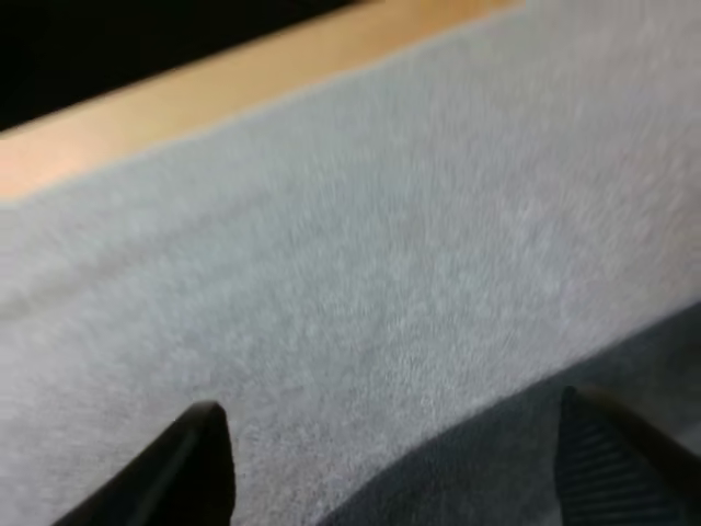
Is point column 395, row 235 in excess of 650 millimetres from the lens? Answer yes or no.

no

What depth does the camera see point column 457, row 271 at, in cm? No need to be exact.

30 centimetres

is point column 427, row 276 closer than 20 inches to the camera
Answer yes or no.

yes

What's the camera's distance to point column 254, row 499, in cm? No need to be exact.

27 centimetres

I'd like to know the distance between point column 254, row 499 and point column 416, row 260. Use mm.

121 millimetres

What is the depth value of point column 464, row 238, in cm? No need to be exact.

30 centimetres

